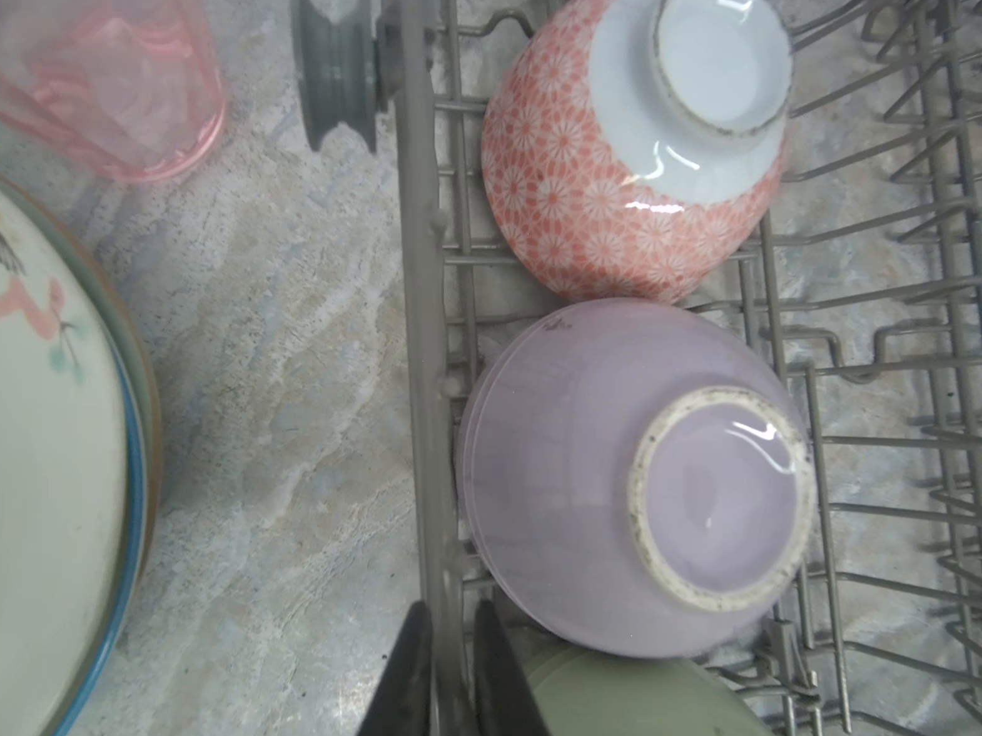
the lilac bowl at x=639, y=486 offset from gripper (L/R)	right by 0.043 metres
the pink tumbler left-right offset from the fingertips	left by 0.085 metres
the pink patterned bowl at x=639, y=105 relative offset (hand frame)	right by 0.053 metres, up by 0.100 metres, forward by 0.072 metres
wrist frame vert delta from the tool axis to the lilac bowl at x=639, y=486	up by 0.026 metres
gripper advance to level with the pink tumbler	0.064 metres
